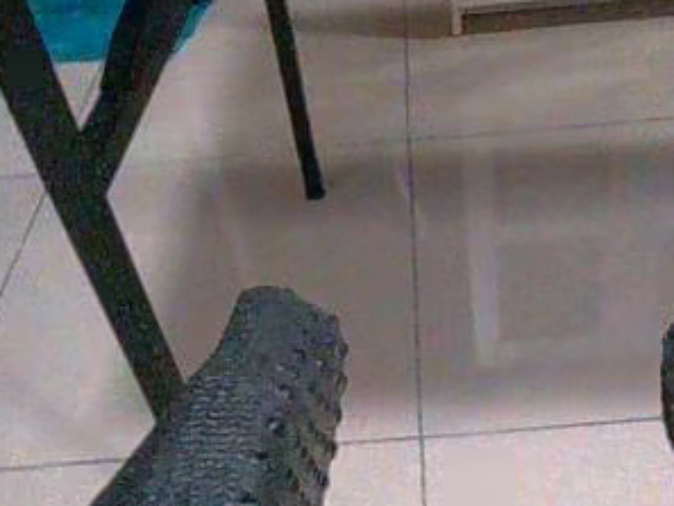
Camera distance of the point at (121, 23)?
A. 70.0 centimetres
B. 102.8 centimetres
A.
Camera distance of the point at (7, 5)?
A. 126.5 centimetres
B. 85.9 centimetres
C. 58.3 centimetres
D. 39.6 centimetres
C.
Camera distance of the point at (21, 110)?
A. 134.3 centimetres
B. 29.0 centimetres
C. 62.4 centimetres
C.
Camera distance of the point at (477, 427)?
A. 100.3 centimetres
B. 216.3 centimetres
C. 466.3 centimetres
A.
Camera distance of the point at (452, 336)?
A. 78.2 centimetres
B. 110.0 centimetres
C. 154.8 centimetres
B.
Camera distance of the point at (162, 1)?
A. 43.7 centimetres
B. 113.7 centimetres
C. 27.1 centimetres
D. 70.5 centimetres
D.
